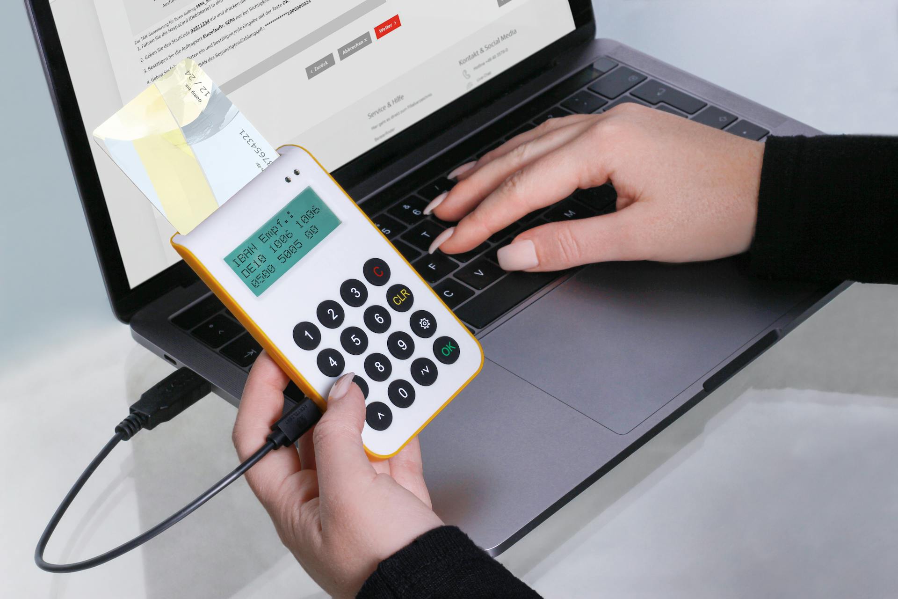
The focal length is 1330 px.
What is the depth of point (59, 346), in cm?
68.3
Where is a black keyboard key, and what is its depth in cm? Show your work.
Position in the image: (503, 296)
Edges: (461, 319), (556, 272)
Size in pixels = √((556 - 461)² + (319 - 272)²) = 106 px
True size ≈ 5.0 cm
Distance from the camera = focal length · true size / size in pixels = 1330 · 5.0 / 106 = 62.7 cm
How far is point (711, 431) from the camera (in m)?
0.639
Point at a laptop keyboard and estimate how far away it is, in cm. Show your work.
Position in the image: (481, 265)
Edges: (216, 350), (688, 94)
Size in pixels = √((688 - 216)² + (350 - 94)²) = 537 px
True size ≈ 27.3 cm
Distance from the camera = focal length · true size / size in pixels = 1330 · 27.3 / 537 = 67.6 cm
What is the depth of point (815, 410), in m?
0.646
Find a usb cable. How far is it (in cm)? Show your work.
Position in the image: (150, 420)
Edges: (34, 551), (306, 398)
Size in pixels = √((306 - 34)² + (551 - 398)²) = 312 px
True size ≈ 14.2 cm
Distance from the camera = focal length · true size / size in pixels = 1330 · 14.2 / 312 = 60.5 cm
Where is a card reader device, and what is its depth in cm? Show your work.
Position in the image: (333, 299)
Edges: (231, 199), (444, 407)
Size in pixels = √((444 - 231)² + (407 - 199)²) = 298 px
True size ≈ 12.2 cm
Distance from the camera = focal length · true size / size in pixels = 1330 · 12.2 / 298 = 54.4 cm
